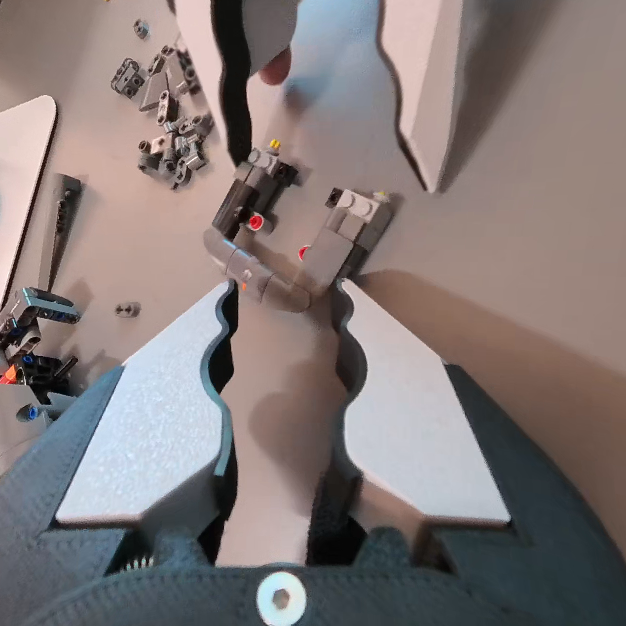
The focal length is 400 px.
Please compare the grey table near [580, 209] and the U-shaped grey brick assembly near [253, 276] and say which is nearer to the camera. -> grey table
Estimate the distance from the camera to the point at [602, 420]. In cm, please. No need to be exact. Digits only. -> 12
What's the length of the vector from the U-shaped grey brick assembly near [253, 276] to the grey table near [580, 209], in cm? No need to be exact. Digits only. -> 11
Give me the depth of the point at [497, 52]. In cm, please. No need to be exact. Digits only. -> 16
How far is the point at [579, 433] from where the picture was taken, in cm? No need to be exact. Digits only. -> 12
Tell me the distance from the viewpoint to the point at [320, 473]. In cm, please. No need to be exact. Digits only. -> 15
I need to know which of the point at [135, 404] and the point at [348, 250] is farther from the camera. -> point at [348, 250]
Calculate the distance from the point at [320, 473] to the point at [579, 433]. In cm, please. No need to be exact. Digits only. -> 8
